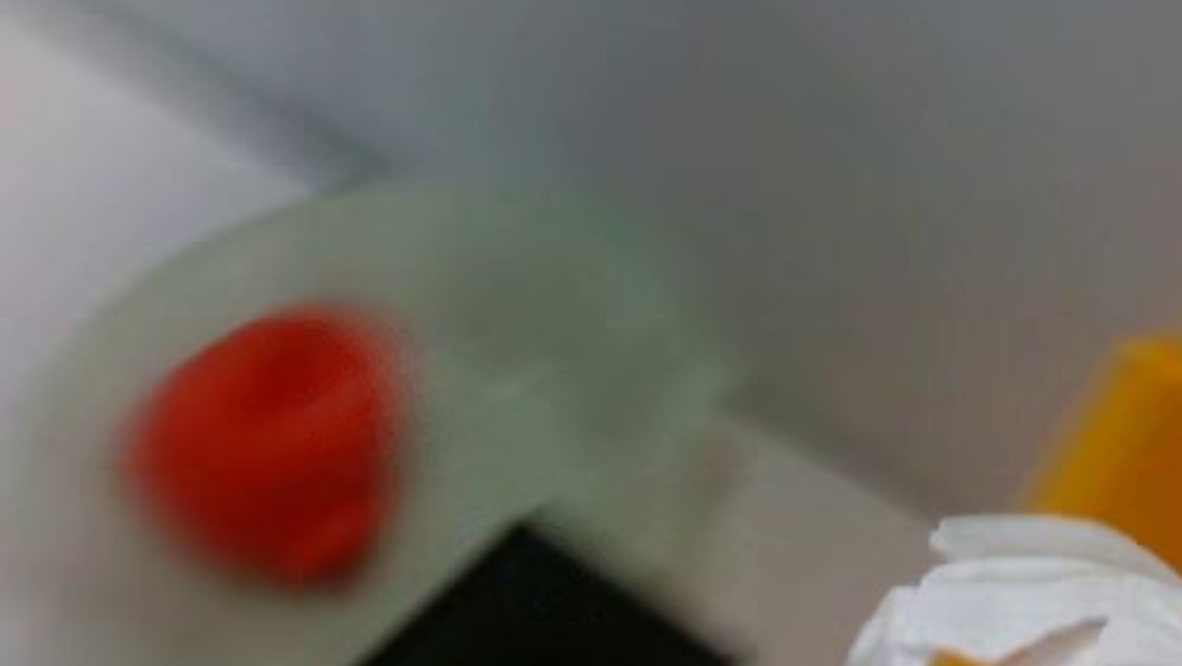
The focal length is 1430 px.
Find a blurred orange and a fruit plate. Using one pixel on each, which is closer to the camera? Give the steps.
Blurred orange: pixel (266, 439), depth ≈ 43.6 cm
Fruit plate: pixel (593, 318), depth ≈ 53.1 cm
Depths: 43.6 < 53.1
Closer: blurred orange
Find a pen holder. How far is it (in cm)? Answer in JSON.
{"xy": [534, 626], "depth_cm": 32.5}
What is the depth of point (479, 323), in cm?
54.0
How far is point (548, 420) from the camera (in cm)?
51.8
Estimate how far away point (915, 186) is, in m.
0.436
